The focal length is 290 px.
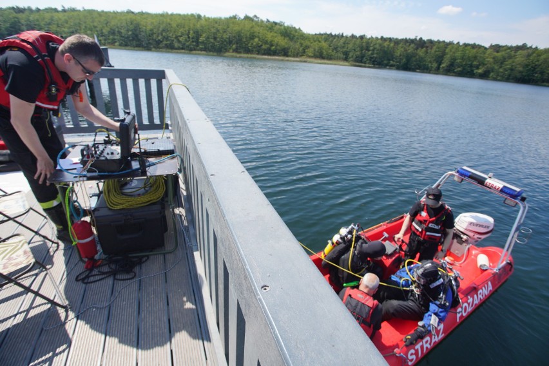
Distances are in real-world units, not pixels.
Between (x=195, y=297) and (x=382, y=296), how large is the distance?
2869mm

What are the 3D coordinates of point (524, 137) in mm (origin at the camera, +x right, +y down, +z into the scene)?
(15475, -2808, 17828)

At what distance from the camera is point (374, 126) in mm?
16422

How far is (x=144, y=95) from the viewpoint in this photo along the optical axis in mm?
18203

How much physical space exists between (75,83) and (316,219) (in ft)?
20.3

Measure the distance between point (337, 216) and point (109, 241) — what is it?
6303 mm

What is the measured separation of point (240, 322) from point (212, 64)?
45069 millimetres

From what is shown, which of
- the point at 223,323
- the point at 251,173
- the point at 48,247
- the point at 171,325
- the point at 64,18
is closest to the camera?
the point at 223,323

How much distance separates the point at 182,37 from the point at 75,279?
278 feet

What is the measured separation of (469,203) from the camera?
9.52 meters

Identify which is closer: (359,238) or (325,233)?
(359,238)

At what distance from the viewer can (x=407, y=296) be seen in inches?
157

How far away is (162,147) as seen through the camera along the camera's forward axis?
2904 mm

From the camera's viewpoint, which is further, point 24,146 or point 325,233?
point 325,233

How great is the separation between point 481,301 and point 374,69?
77008mm

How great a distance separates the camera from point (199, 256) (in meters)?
2.45

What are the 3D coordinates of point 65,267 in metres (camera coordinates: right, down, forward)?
(-1.73, 0.69, 2.38)

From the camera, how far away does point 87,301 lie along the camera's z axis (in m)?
2.09

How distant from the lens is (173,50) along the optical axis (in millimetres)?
71625

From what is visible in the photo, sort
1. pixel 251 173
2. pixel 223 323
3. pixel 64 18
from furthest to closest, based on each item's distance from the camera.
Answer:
1. pixel 64 18
2. pixel 251 173
3. pixel 223 323

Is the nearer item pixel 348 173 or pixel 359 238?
pixel 359 238

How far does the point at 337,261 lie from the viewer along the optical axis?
3998 millimetres

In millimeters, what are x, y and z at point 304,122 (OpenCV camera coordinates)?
(1618, -3254, 15578)
